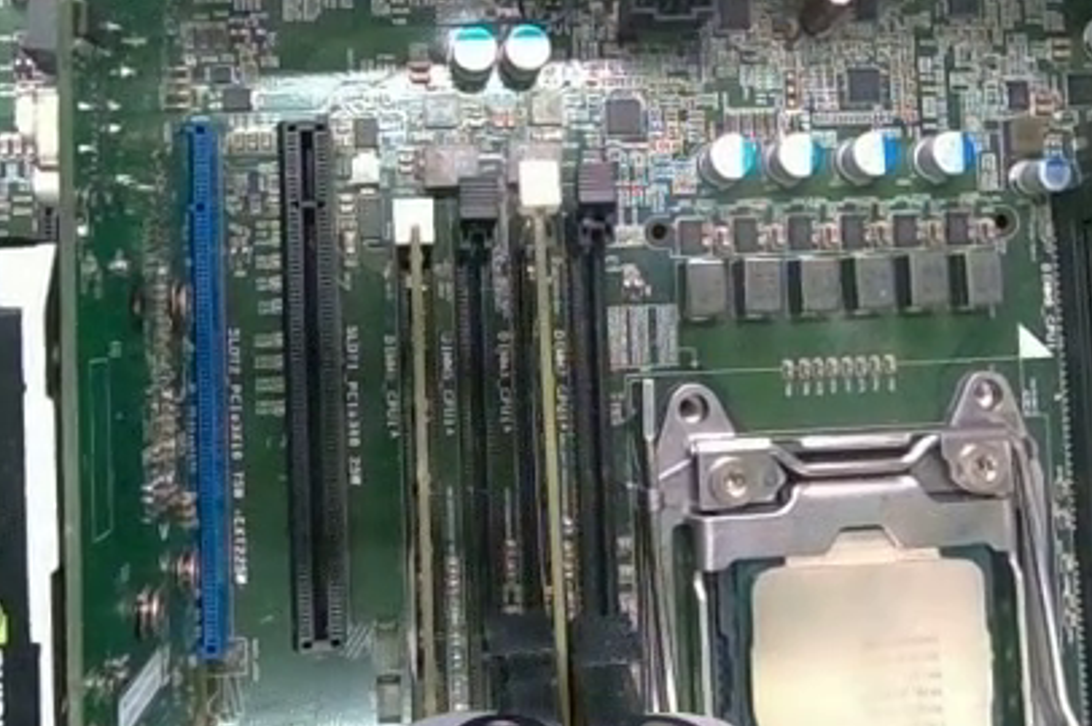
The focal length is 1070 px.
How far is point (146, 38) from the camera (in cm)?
15.1
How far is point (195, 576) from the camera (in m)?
0.172
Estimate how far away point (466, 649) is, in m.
0.185
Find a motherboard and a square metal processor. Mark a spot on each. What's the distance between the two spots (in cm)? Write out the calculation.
Motherboard: pixel (821, 76), depth ≈ 20.0 cm
Square metal processor: pixel (875, 652), depth ≈ 18.6 cm
Offset in the image plane ≈ 10.3 cm
Depth offset = 20.0 - 18.6 = 1.4 cm
Total distance = √(offset in the image plane² + depth offset²) = √(10.3² + 1.4²) = 10.4 cm
